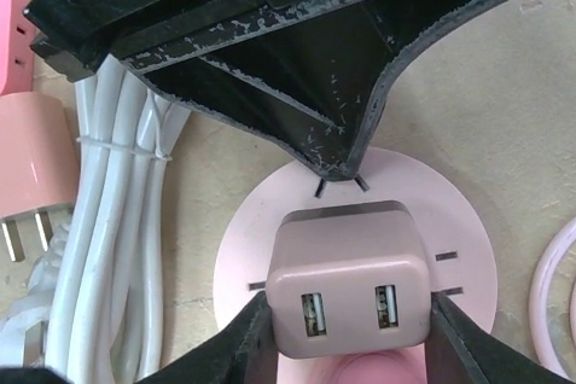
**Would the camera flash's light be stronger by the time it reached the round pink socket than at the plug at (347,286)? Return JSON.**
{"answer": "no"}

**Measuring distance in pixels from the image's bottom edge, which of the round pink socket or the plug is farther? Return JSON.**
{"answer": "the round pink socket"}

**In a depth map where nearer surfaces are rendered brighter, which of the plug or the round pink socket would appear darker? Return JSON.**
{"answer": "the round pink socket"}

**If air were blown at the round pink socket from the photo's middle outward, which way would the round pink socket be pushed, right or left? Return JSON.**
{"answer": "right"}

